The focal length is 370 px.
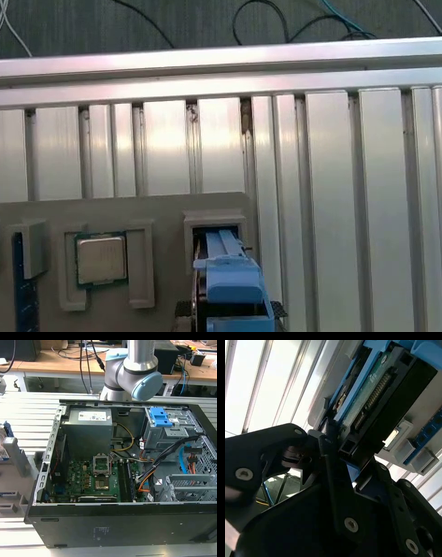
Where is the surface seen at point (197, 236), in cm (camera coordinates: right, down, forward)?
(-1.4, 4.3, 22.7)

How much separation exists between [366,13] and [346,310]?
1117mm

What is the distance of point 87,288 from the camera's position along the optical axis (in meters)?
0.25

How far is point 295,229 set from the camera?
27.5 cm

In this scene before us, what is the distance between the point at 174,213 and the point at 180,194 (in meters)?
0.01

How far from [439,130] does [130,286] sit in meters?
0.25

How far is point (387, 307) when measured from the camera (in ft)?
0.91

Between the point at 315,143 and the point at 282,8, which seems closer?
the point at 315,143

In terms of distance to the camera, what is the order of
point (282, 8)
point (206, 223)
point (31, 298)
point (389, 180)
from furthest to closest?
point (282, 8), point (389, 180), point (31, 298), point (206, 223)

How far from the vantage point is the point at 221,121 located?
27.6 cm

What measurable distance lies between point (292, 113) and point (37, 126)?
0.19 m

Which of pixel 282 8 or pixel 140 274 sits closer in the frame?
pixel 140 274

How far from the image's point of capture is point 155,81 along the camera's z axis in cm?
27.5

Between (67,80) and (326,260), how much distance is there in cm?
23.6

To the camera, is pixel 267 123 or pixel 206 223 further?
pixel 267 123

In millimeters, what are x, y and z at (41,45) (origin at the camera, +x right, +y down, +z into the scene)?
(-547, -368, 1106)

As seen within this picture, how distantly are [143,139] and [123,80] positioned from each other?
47 mm

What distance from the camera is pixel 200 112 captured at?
275 mm

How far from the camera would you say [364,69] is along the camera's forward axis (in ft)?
0.95

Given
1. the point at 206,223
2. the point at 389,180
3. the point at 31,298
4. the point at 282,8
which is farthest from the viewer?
the point at 282,8

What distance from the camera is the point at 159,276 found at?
256 mm

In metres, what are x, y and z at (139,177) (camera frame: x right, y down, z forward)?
(-0.061, 0.008, 0.272)

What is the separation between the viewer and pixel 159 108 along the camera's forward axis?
10.76 inches
